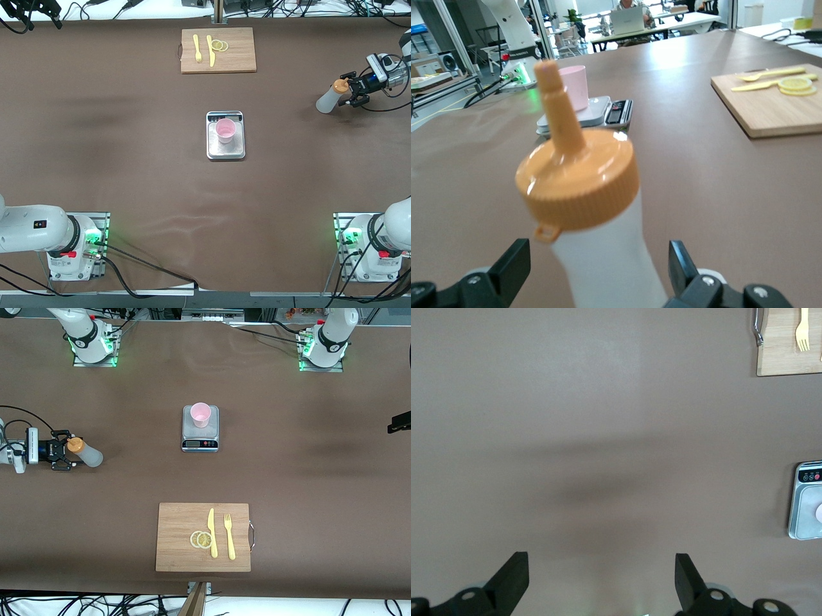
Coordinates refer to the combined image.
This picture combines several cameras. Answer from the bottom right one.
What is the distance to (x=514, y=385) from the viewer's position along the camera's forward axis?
0.482m

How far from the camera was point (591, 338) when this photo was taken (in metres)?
0.475

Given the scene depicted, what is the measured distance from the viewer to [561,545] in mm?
582

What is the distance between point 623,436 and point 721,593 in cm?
44.4

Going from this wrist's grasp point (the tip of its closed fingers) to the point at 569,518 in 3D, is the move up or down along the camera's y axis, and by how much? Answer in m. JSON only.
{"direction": "down", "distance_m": 0.061}

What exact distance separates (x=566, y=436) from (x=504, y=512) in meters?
0.221

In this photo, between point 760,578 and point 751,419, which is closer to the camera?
point 751,419

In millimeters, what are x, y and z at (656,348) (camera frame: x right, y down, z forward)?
(74, -231, 491)

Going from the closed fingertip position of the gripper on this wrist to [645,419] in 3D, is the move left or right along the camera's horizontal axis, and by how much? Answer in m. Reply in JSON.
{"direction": "right", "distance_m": 0.068}

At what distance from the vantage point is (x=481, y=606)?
3.82 inches

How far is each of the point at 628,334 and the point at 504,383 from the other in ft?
0.843

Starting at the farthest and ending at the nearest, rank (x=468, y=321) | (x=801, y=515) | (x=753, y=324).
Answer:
(x=801, y=515), (x=753, y=324), (x=468, y=321)

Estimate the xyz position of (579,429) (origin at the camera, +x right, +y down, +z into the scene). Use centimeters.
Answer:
(-8.1, -7.3, 51.8)

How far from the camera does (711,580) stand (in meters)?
0.655

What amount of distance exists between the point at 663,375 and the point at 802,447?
14.87 inches

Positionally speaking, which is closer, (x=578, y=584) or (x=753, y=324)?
(x=753, y=324)

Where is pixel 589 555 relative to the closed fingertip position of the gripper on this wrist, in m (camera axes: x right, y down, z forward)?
(-0.060, 0.156, 0.433)

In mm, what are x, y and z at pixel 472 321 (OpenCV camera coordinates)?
(-265, -259, 447)

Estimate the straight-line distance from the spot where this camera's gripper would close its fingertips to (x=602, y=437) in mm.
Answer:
383

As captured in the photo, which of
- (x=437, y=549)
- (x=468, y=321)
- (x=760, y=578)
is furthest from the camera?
(x=760, y=578)

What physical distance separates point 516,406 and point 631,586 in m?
0.507

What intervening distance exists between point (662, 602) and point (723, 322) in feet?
2.229

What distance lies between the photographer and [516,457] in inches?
20.44

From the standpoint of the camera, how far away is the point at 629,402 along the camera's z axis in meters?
0.513

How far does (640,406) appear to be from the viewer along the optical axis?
1.699ft

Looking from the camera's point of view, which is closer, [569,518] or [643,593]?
[569,518]

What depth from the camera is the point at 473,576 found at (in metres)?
0.581
